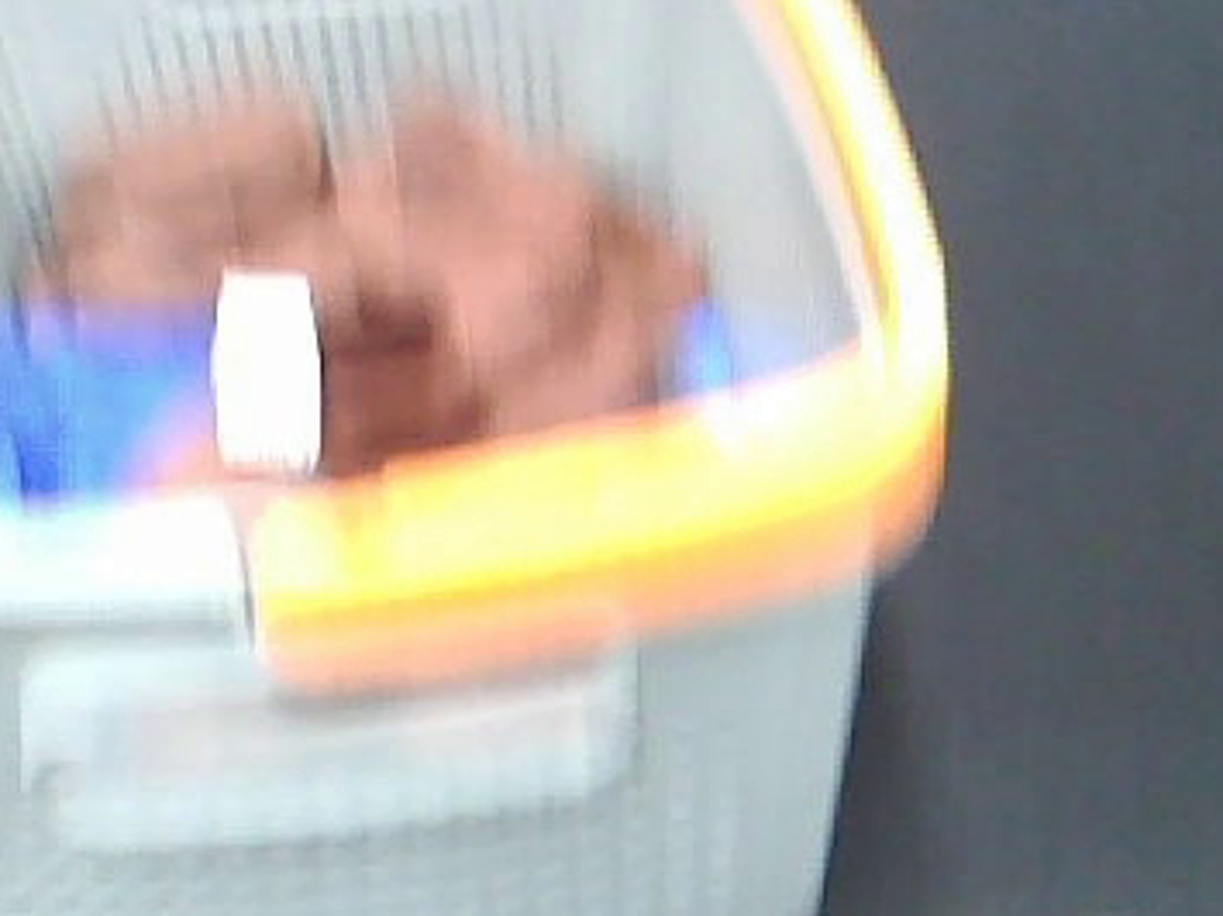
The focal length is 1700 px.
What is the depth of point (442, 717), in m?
0.33
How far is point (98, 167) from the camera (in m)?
0.61
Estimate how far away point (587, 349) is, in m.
0.54
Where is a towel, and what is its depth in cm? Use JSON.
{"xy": [459, 284], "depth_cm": 53.6}
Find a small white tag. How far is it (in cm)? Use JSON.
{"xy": [266, 370], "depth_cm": 46.9}
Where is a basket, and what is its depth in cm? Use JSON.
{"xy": [446, 859], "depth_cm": 36.9}
